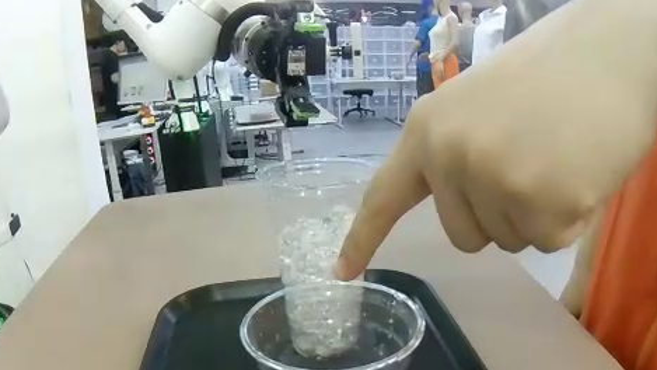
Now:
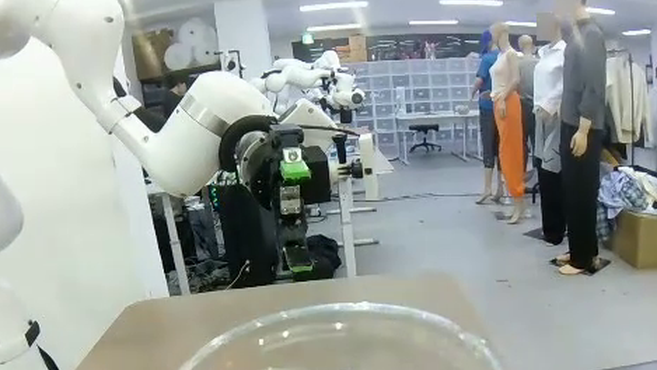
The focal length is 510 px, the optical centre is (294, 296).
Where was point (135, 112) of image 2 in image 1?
[138, 5]
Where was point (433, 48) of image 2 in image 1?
[369, 16]
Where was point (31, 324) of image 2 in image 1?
[13, 216]
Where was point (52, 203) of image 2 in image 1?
[6, 141]
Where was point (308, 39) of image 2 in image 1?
hidden
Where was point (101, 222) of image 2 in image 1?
[54, 158]
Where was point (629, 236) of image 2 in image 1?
hidden
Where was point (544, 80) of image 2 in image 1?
[483, 41]
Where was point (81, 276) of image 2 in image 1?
[32, 215]
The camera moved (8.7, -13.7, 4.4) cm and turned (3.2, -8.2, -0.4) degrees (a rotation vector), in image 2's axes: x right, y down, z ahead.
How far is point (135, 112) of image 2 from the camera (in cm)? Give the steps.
In image 1: (138, 5)
Lens distortion: too large to triangulate
Estimated depth ~ 64.3 cm
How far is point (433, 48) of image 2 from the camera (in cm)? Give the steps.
In image 1: (369, 16)
Lens distortion: too large to triangulate
Estimated depth ~ 508.9 cm
